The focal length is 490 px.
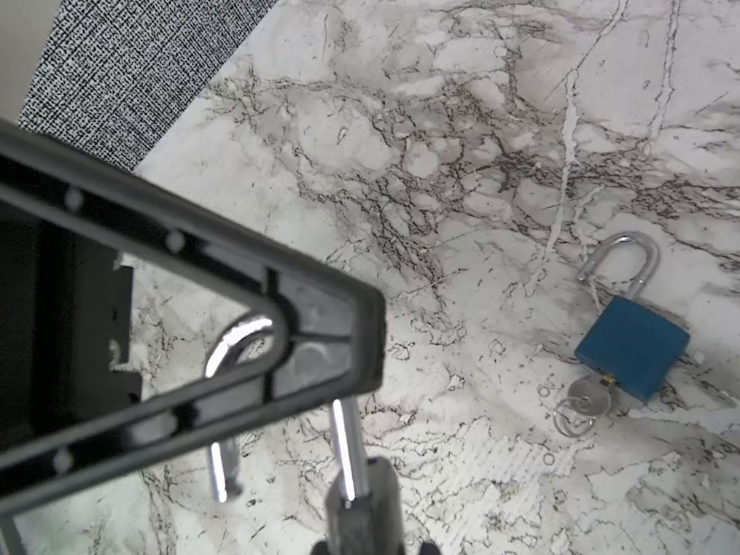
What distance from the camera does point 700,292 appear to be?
233mm

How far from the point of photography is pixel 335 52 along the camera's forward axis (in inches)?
17.73

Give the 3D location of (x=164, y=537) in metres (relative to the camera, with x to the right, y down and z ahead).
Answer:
(-0.124, 0.148, 0.296)

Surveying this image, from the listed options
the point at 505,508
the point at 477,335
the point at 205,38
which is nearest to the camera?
the point at 505,508

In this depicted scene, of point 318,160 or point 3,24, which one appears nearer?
point 3,24

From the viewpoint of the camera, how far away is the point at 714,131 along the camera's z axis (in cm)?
26.6

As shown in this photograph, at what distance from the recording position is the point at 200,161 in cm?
46.0

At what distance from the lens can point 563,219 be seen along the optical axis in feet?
0.923

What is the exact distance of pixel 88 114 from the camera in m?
0.524

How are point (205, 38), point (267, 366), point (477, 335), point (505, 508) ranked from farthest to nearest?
point (205, 38), point (477, 335), point (505, 508), point (267, 366)

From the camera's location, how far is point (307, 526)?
0.262m

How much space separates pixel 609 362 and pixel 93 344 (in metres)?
0.211

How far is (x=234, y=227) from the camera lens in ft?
0.245

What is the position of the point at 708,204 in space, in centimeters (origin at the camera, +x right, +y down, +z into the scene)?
(17.7, -3.5, 25.0)

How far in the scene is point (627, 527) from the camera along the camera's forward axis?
0.667ft

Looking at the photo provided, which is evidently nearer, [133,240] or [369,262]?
[133,240]

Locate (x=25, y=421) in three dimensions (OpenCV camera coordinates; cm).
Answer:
(-5.9, 2.3, 8.6)

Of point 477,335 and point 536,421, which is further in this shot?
point 477,335

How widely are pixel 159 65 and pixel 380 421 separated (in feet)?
1.541

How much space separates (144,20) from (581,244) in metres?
0.497

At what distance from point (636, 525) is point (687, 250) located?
0.129m

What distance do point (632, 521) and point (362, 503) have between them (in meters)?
0.182

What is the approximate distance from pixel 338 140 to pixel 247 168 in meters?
0.088
